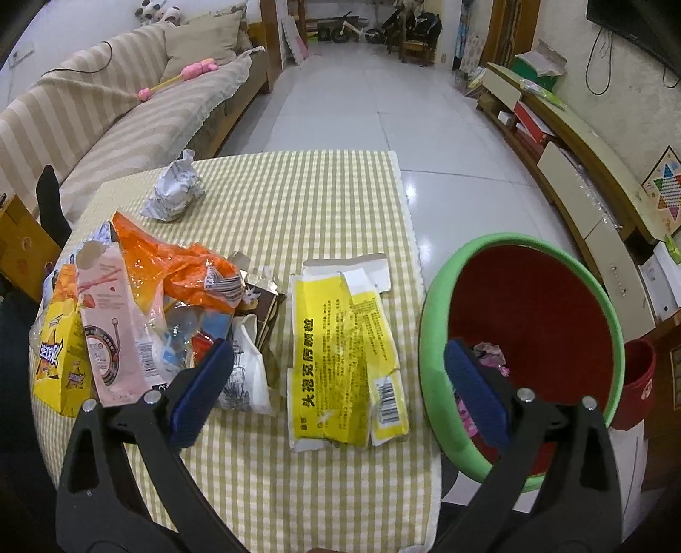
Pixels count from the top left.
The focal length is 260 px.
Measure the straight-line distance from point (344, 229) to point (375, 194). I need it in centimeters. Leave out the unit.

6.2

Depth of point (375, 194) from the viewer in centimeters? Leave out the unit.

28.1

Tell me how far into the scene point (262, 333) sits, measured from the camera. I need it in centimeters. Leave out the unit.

17.9

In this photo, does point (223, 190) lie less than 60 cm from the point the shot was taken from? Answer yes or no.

Yes

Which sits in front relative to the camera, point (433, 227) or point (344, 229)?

point (344, 229)

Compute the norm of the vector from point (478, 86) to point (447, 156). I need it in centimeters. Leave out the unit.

114.2

